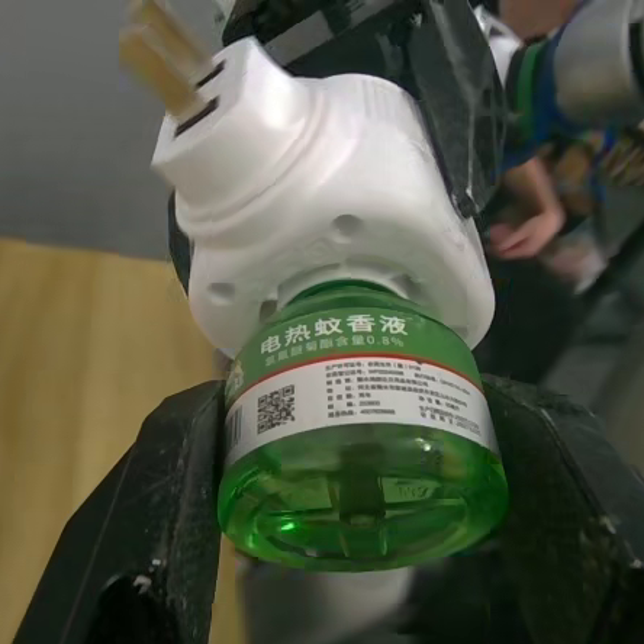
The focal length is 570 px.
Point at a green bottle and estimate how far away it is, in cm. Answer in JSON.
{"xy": [363, 451], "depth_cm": 7.0}
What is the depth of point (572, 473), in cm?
6.4
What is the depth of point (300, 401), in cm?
7.4
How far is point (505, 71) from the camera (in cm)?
32.4
